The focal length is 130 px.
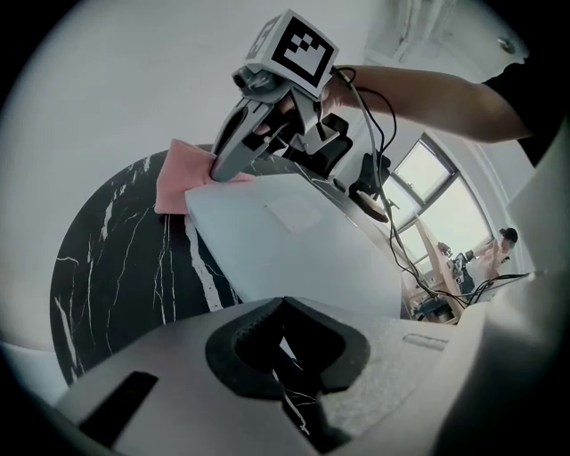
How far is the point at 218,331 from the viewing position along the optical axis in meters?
0.054

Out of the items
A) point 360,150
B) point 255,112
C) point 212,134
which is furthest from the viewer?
point 360,150

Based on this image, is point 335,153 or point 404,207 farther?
point 404,207

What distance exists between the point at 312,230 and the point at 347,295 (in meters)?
0.099

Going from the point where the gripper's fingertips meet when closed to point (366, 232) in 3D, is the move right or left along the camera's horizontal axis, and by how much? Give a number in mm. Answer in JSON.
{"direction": "right", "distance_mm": 262}

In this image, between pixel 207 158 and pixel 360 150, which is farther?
pixel 360 150

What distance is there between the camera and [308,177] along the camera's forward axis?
1.552ft

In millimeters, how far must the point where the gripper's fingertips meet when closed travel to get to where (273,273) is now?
31

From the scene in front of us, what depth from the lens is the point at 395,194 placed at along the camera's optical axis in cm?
188.5

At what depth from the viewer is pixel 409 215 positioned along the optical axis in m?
1.924

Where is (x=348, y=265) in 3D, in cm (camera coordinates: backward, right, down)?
(-17.2, 8.9, 4.9)

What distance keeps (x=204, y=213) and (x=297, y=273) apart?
0.405 ft

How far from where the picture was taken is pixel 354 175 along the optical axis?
187.5cm

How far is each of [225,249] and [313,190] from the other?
0.229 m

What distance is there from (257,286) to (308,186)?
9.37 inches

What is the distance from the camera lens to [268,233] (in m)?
0.157

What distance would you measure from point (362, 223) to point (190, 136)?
0.831 metres

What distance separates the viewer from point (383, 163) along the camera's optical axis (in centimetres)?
156.4

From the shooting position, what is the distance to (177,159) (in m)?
0.111

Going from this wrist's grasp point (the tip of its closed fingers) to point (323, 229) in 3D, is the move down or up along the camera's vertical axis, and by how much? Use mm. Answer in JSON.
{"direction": "up", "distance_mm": 55}

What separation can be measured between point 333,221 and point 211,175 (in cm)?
20.5

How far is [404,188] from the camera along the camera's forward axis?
177.3 centimetres

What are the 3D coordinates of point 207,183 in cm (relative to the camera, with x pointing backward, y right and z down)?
(-15.2, -9.7, -6.0)

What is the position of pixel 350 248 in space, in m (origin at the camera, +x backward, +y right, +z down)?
(-0.201, 0.106, 0.028)

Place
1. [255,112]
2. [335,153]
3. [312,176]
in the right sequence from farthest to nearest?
[335,153], [312,176], [255,112]

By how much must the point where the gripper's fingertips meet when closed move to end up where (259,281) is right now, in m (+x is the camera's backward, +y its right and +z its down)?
(-0.017, -0.032, -0.003)

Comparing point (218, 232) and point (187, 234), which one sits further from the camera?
point (187, 234)
